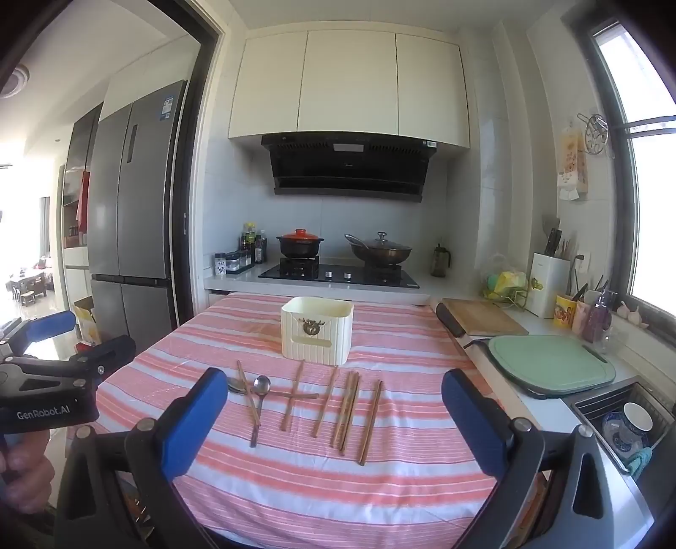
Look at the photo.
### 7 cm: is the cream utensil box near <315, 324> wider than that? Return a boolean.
True

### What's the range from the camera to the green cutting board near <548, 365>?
Roughly 43.3 cm.

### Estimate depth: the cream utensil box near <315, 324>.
Roughly 57.5 cm.

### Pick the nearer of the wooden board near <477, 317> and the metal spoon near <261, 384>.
The metal spoon.

